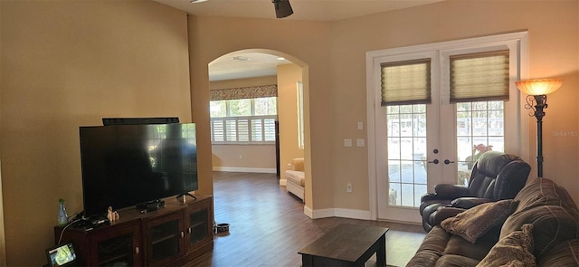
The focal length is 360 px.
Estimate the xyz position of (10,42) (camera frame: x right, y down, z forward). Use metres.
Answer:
(-2.17, -0.71, 2.79)

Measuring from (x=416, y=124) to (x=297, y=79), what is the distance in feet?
12.3

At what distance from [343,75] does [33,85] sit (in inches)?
141

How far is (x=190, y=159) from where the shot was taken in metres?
3.88

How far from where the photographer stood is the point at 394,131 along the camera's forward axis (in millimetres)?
4840

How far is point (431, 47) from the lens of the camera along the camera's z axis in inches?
177

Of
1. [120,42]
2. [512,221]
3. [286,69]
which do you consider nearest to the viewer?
[512,221]

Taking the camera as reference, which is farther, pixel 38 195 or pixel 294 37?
pixel 294 37

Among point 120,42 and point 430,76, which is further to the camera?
point 430,76

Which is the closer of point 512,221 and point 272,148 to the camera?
point 512,221

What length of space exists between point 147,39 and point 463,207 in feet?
12.1

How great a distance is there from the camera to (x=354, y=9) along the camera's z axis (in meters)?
4.59

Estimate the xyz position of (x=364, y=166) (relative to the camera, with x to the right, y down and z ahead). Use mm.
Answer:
(1039, 466, 5000)

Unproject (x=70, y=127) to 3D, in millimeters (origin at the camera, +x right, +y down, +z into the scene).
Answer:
(-1956, -56, 3203)

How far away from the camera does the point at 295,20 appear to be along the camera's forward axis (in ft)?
16.4

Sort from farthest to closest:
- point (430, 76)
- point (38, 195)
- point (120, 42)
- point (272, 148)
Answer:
point (272, 148) → point (430, 76) → point (120, 42) → point (38, 195)

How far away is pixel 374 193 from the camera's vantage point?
195 inches

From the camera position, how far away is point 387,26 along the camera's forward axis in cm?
475

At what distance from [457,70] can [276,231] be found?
299cm

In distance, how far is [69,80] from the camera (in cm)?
320

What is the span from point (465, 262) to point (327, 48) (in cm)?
355

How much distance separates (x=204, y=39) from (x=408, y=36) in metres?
2.63

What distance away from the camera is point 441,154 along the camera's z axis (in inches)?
179
